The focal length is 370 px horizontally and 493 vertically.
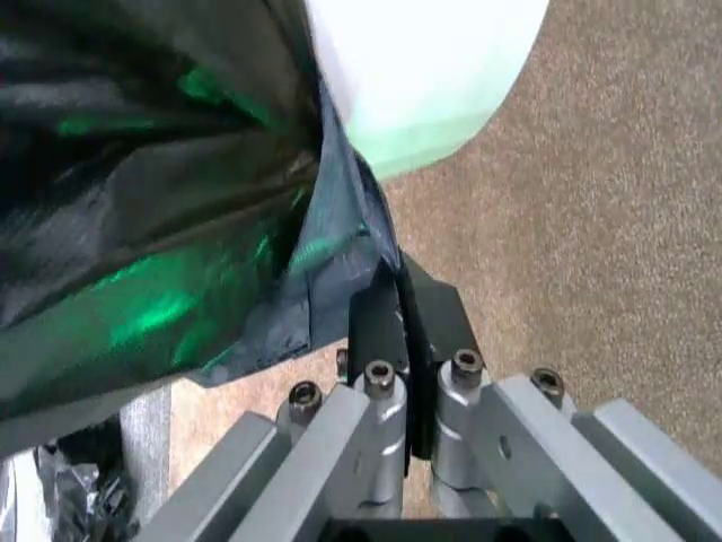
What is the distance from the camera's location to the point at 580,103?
0.339 meters

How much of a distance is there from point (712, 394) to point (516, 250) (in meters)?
0.165

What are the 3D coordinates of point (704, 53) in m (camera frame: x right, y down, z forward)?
(0.277, -0.130, 0.288)

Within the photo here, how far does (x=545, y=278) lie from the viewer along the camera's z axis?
344 mm

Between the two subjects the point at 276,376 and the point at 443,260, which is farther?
the point at 276,376

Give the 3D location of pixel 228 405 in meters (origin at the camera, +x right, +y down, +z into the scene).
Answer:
(-0.223, 0.173, 0.631)

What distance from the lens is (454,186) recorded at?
414 mm

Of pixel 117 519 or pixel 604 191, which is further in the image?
pixel 117 519

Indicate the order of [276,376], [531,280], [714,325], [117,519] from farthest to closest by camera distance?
[117,519] > [276,376] > [531,280] > [714,325]

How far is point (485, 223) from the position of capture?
1.267 ft

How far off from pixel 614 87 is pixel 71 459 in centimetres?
109.4

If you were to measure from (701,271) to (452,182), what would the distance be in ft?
0.727

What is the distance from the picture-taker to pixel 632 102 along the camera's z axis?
314 mm

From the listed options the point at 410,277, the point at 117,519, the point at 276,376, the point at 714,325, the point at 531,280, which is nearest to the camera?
the point at 410,277

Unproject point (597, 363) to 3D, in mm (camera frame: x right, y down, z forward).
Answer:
(207, 58, 311)

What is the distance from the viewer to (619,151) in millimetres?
316

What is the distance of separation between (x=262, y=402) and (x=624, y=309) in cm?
48.0

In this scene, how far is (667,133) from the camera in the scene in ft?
0.974

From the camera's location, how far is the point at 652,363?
0.945 ft

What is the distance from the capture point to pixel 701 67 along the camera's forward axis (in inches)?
11.34

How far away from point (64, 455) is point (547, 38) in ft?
3.558

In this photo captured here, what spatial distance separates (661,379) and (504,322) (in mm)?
125
